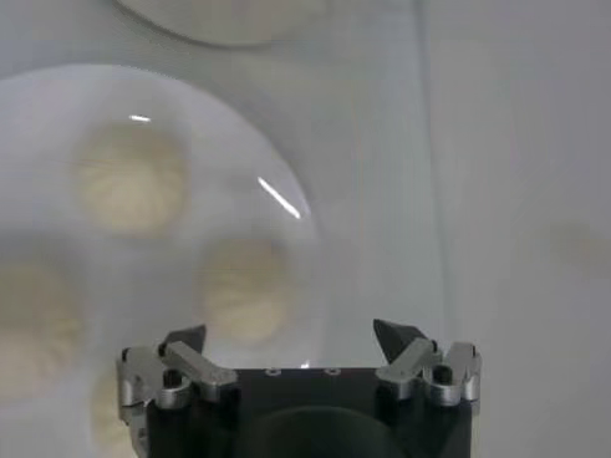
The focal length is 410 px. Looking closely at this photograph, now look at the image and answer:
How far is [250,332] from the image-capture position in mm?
339

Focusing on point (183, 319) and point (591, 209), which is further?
point (591, 209)

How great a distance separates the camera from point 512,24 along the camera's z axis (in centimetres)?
47.2

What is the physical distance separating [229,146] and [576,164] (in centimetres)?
33.5

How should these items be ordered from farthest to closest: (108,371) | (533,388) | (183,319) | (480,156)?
(480,156) → (533,388) → (183,319) → (108,371)

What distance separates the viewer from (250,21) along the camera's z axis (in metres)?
0.39

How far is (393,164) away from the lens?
0.48 metres

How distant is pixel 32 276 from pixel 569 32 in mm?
523

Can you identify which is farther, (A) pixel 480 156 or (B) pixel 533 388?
(A) pixel 480 156

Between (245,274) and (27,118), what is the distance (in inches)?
7.61

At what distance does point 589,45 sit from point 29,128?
490 millimetres

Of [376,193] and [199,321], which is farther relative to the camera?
[376,193]

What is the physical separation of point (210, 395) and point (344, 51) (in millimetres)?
412

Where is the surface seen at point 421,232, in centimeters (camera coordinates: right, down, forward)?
(13.3, 0.4, 48.9)

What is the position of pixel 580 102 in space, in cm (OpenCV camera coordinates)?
(26.4, -12.2, 41.6)

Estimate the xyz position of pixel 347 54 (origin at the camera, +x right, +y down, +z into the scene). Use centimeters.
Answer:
(4.6, -19.3, 46.1)

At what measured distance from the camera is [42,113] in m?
0.26

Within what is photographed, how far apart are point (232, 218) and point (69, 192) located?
12.5 centimetres

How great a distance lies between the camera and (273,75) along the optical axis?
39.9cm

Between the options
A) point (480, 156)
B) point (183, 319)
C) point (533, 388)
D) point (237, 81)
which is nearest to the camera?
point (183, 319)

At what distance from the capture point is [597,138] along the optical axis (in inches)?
15.91

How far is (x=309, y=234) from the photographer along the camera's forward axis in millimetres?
374

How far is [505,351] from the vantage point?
464mm
